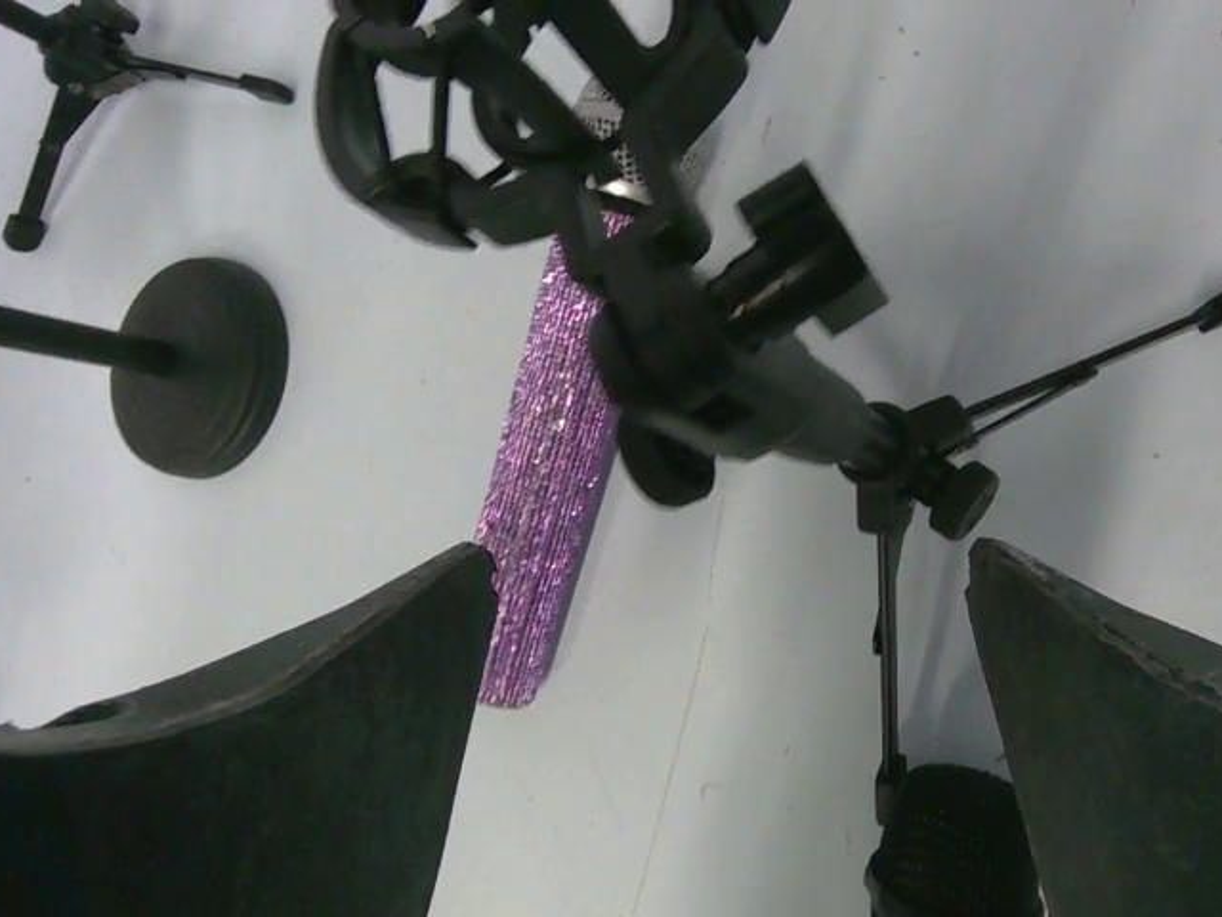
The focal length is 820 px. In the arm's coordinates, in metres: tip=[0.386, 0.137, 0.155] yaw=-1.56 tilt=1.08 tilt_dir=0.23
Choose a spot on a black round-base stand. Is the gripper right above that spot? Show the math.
Black round-base stand: pixel (193, 354)
Going straight down, the gripper lands at: (880, 570)
Error right in the picture ≈ -0.325 m
Error up in the picture ≈ 0.105 m
Picture right, in the arm's axes = (cos(yaw), sin(yaw)) = (cos(-1.56), sin(-1.56)) = (0.011, -1.000)
Picture up, in the arm's axes = (-sin(yaw), cos(yaw)) = (1.000, 0.011)
Move = error right × picture right + error up × picture up = -0.325 × (0.011, -1.000) + 0.105 × (1.000, 0.011) = (0.101, 0.326) m
New position = tip + move = (0.386, 0.137) + (0.101, 0.326) = (0.487, 0.463) m
Distance to move = √(0.101² + 0.326²) = 0.341 m
Lined up (within 0.02 m)? 0.341 ≥ 0.02, so no
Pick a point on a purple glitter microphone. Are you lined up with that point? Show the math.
Purple glitter microphone: pixel (554, 459)
Going straight down, the gripper lands at: (880, 570)
Error right in the picture ≈ -0.109 m
Error up in the picture ≈ 0.039 m
Picture right, in the arm's axes = (cos(yaw), sin(yaw)) = (cos(-1.56), sin(-1.56)) = (0.011, -1.000)
Picture up, in the arm's axes = (-sin(yaw), cos(yaw)) = (1.000, 0.011)
Move = error right × picture right + error up × picture up = -0.109 × (0.011, -1.000) + 0.039 × (1.000, 0.011) = (0.038, 0.109) m
New position = tip + move = (0.386, 0.137) + (0.038, 0.109) = (0.424, 0.246) m
Distance to move = √(0.038² + 0.109²) = 0.115 m
Lined up (within 0.02 m)? 0.115 ≥ 0.02, so no
